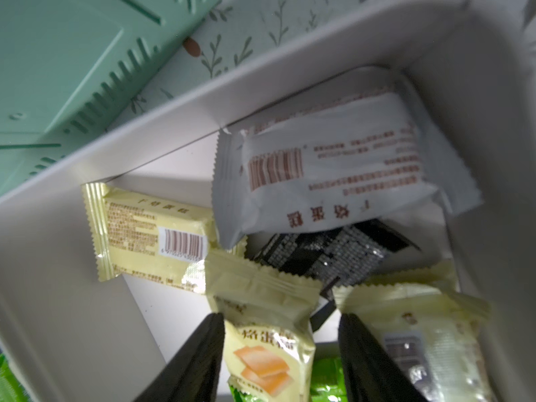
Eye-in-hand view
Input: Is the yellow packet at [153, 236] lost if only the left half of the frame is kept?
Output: no
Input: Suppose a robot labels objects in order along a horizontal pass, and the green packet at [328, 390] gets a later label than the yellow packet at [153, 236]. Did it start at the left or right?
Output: left
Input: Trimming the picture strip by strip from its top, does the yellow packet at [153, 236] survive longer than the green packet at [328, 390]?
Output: no
